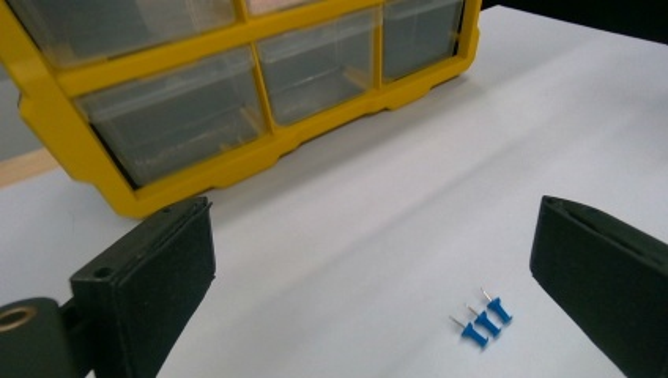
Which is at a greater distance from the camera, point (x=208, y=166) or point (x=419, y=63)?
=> point (x=419, y=63)
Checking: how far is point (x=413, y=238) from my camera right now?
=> about 24.3 cm
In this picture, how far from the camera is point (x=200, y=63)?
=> about 23.1 cm
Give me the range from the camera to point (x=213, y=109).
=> about 26.4 cm
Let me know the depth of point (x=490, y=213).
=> about 25.4 cm
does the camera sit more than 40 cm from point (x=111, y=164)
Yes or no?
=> no
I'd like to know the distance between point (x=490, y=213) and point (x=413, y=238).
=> about 6.4 cm
